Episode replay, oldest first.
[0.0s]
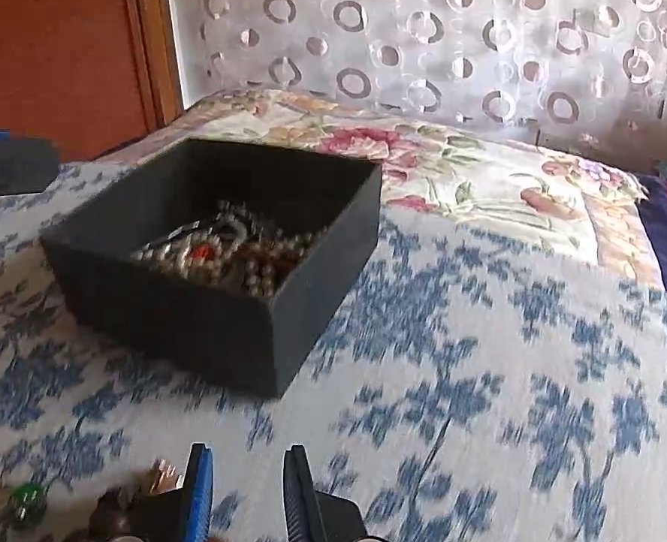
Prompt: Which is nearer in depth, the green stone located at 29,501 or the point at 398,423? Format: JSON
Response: {"result": "green stone located at 29,501"}

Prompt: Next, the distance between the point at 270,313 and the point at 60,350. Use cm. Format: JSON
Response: {"result_cm": 12.9}

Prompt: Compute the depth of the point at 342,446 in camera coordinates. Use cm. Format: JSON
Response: {"result_cm": 16.8}

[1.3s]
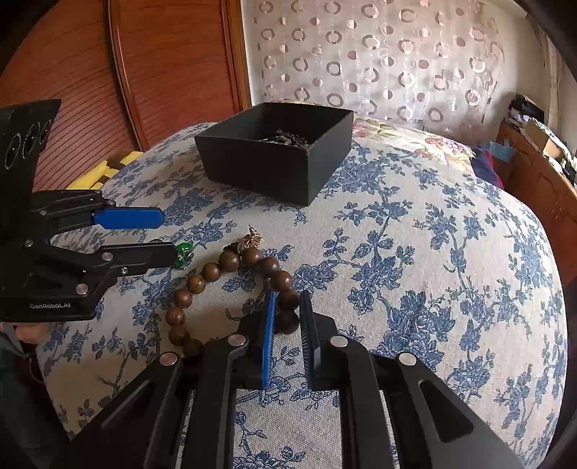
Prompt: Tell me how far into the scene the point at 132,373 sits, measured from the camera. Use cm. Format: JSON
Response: {"result_cm": 10.1}

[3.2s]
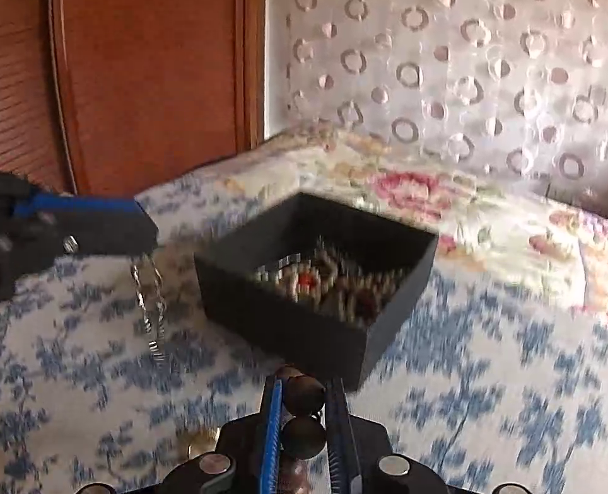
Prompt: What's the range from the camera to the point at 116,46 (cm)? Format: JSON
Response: {"result_cm": 83.2}

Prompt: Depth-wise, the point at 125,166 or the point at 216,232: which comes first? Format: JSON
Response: {"result": "point at 216,232"}

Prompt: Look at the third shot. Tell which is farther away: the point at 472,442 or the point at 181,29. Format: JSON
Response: {"result": "point at 181,29"}

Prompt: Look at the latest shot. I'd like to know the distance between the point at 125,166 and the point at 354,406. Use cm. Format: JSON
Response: {"result_cm": 100.0}

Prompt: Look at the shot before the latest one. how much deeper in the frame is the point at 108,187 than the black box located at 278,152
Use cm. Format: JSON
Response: {"result_cm": 11.4}

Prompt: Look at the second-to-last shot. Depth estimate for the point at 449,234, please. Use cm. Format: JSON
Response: {"result_cm": 15.9}

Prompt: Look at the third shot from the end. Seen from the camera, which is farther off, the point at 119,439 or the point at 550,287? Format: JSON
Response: {"result": "point at 550,287"}

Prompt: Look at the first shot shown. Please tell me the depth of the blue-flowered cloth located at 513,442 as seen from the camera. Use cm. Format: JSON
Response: {"result_cm": 17.2}

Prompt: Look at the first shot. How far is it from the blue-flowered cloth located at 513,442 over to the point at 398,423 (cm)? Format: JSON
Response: {"result_cm": 5.0}

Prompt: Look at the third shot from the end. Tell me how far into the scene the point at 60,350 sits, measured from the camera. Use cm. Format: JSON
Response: {"result_cm": 20.3}

